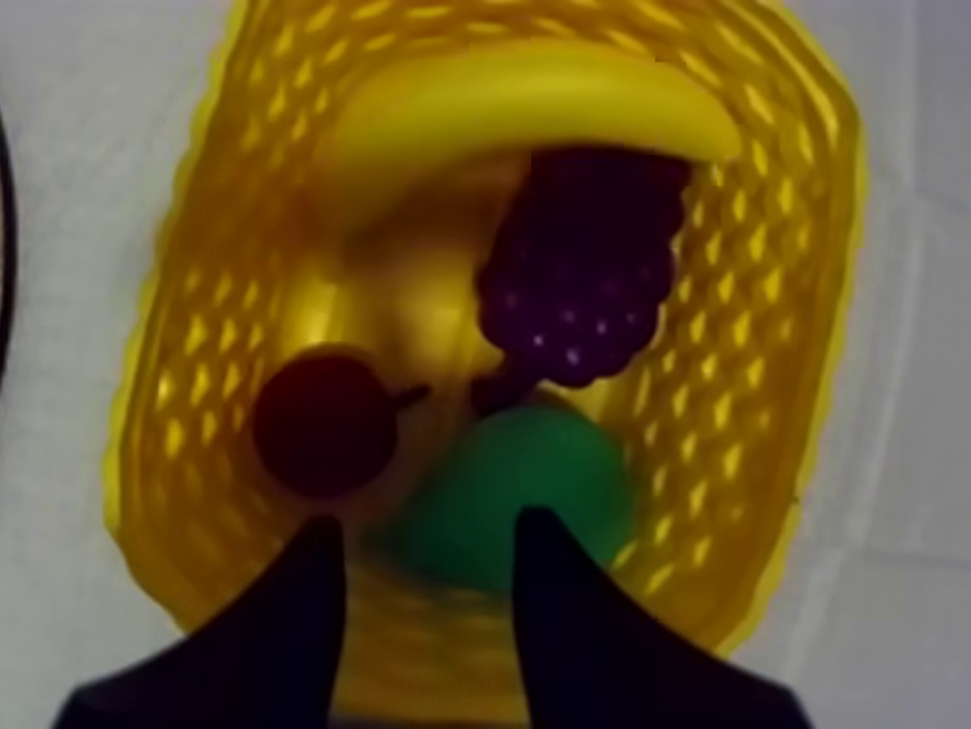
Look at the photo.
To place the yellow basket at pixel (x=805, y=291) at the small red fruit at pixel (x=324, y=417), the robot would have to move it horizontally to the left in the image.
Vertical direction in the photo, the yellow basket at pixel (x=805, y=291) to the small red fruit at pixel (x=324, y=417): down.
